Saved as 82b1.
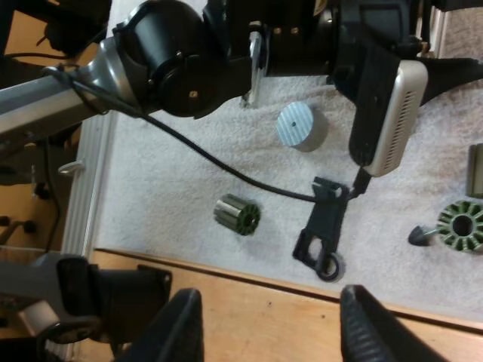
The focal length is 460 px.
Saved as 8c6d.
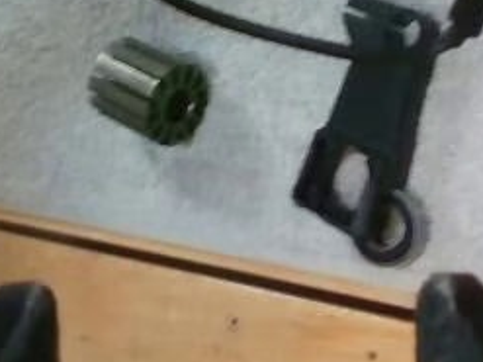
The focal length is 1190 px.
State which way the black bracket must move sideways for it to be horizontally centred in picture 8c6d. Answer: left
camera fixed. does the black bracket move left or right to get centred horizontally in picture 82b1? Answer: left
